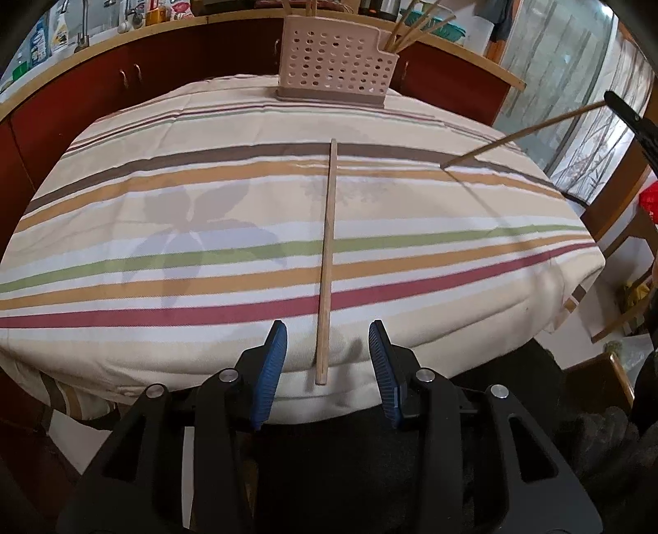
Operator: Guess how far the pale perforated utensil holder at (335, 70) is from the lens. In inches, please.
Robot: About 11.8 in
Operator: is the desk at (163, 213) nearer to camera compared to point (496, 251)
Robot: Yes
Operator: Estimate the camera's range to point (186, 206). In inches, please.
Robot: About 7.0 in
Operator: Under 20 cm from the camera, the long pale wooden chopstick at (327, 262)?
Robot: Yes
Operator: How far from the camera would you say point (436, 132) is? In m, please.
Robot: About 0.354 m
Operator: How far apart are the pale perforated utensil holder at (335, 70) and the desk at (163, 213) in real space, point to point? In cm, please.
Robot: About 31.8 cm
